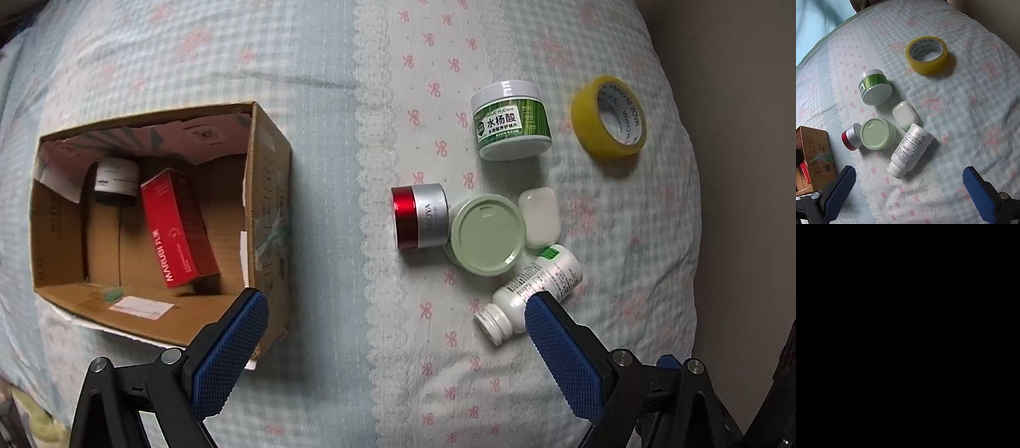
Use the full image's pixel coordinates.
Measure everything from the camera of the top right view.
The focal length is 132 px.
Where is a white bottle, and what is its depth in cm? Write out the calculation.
Position in the image: (911, 150)
Endpoints: (898, 145), (919, 160)
Span in pixels = sqrt((919 - 898)**2 + (160 - 145)**2) = 26 px
Physical span ~ 4.7 cm
Distance from the camera = focal length * physical span / span in pixels = 132 * 4.7 / 26 = 23.9 cm
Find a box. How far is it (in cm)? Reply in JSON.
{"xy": [816, 153], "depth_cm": 26.9}
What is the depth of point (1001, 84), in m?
0.227
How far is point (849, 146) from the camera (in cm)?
26.9
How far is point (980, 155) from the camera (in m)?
0.224
